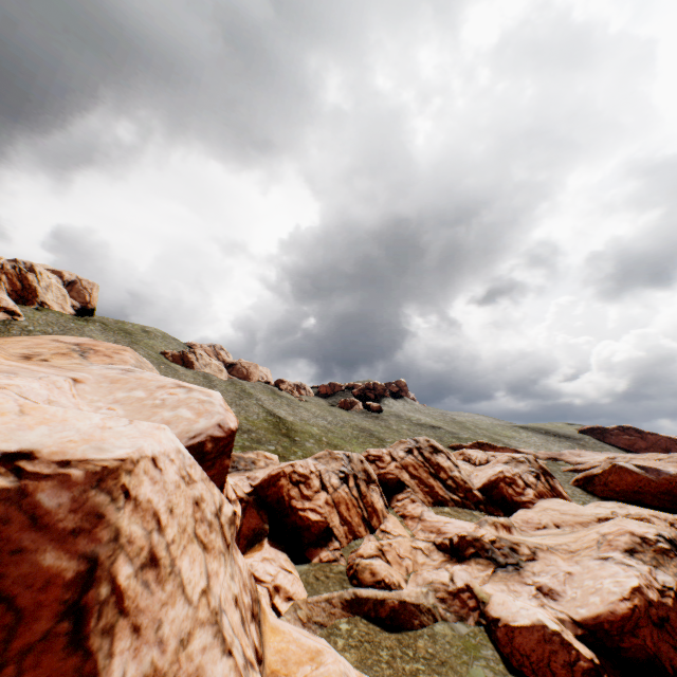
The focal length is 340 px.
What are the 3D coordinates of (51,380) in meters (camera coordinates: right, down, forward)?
(-11.13, 1.62, 13.12)

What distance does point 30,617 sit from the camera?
18.1 ft

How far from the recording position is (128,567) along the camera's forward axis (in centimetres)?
654

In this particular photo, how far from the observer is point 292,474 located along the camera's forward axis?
32375mm

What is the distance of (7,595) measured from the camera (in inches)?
217

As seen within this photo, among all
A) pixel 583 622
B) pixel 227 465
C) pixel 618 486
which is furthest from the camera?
pixel 618 486

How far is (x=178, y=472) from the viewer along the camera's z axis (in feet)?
29.8

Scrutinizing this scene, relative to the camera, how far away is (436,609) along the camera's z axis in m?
23.6

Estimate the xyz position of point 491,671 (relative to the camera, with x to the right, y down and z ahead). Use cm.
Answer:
(888, 1932, 1966)

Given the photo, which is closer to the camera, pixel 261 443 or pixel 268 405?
pixel 261 443

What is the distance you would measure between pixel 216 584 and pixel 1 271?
3798 inches

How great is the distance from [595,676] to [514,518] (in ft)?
72.4

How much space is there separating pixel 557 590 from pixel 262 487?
80.5ft

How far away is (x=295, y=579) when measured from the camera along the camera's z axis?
80.8 feet

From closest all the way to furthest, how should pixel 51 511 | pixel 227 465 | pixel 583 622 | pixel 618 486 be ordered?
pixel 51 511, pixel 227 465, pixel 583 622, pixel 618 486

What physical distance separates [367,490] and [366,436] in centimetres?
3535

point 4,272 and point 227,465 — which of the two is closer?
point 227,465

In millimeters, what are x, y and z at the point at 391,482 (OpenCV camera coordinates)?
(6791, 18356, 43031)

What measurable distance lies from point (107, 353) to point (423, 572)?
28.5 m

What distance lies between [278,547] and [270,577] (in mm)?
4235

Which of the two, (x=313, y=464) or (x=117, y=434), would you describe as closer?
(x=117, y=434)

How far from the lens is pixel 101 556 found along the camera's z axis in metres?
6.30

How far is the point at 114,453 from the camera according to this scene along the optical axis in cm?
767
